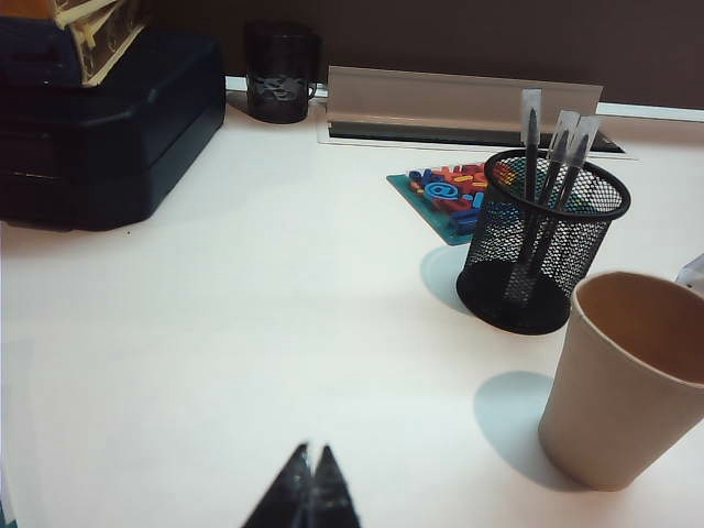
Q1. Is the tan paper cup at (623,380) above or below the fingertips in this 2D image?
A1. above

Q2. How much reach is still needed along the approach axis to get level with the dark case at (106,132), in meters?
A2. about 0.288 meters

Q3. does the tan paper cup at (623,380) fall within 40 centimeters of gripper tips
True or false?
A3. true

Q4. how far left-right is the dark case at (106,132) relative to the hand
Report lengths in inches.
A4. left by 6.8 inches

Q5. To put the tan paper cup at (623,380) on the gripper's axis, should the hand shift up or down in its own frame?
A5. down

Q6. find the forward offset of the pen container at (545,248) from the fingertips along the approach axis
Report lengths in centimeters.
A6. about 20.8 centimeters

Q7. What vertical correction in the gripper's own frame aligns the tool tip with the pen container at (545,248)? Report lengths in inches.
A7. down by 2.3 inches

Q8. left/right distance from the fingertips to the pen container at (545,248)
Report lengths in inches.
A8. right by 4.7 inches

